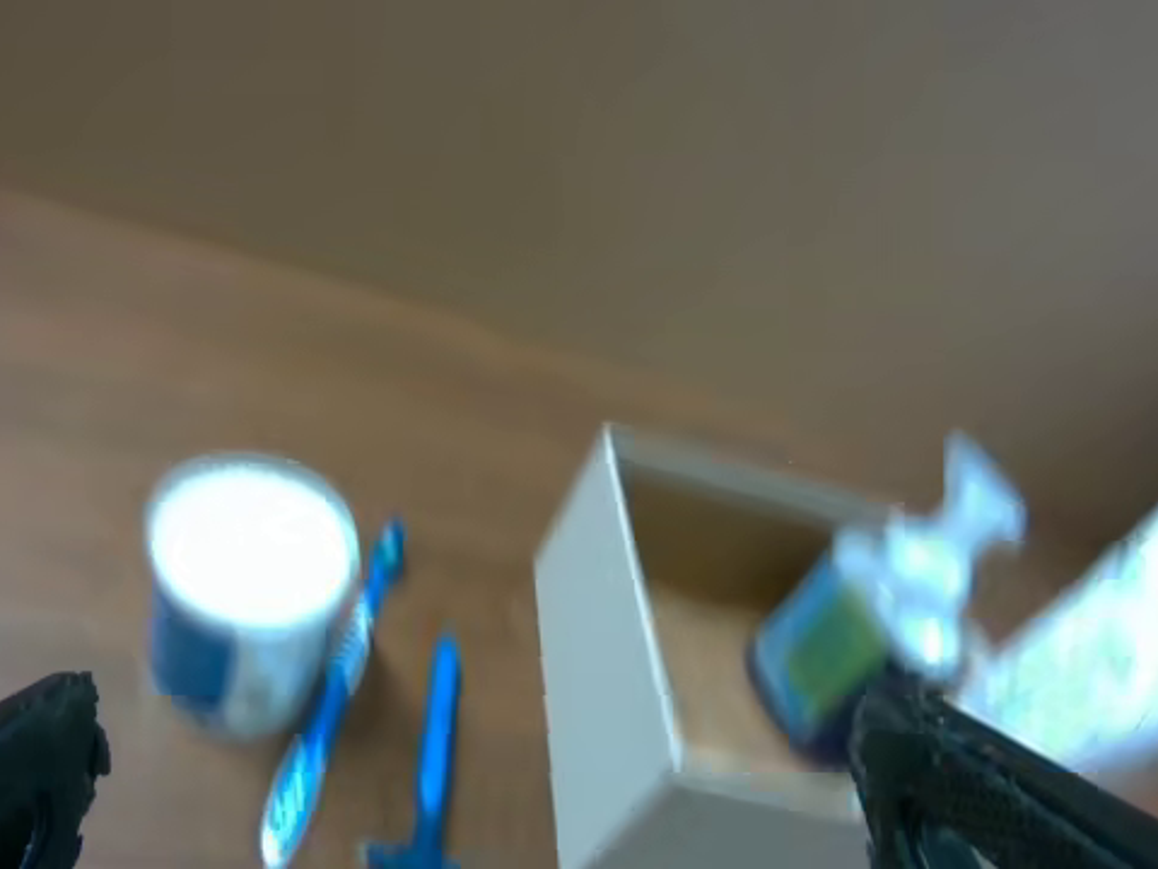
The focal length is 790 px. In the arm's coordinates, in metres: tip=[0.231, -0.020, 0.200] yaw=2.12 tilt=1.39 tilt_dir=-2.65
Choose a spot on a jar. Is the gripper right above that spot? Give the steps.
Jar: pixel (249, 587)
Spot straight below the gripper: below the image
Offset right in the image ≈ -0.036 m
Offset up in the image ≈ 0.138 m
Image right, in the arm's axes = (cos(yaw), sin(yaw)) = (cos(2.12), sin(2.12)) = (-0.522, 0.853)
Image up, in the arm's axes = (-sin(yaw), cos(yaw)) = (-0.853, -0.522)
Move = offset right * image right + offset up * image up = -0.036 * (-0.522, 0.853) + 0.138 * (-0.853, -0.522) = (-0.099, -0.103) m
New position = tip + move = (0.231, -0.020) + (-0.099, -0.103) = (0.132, -0.123) m
Distance to move = sqrt((-0.099)^2 + (-0.103)^2) = 0.143 m
Lined up (within 0.02 m)? 0.143 >= 0.02, so no
